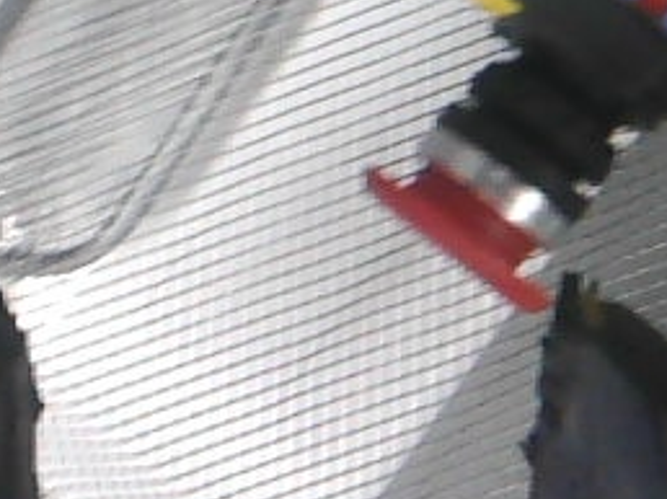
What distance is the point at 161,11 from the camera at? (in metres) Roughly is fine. About 0.32 metres
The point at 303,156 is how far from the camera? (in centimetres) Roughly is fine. About 33 centimetres
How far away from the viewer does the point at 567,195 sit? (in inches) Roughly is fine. About 9 inches
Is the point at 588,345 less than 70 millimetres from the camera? No
